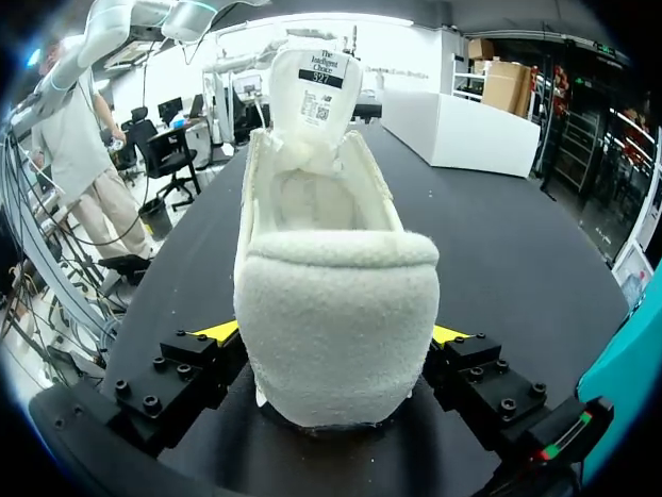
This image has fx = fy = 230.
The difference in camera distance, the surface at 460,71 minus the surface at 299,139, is 2.84 metres.
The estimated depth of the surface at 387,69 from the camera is 2.89 metres.
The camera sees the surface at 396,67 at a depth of 2.92 metres.
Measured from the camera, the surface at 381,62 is 2.87 metres away.
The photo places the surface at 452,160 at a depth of 0.36 metres.
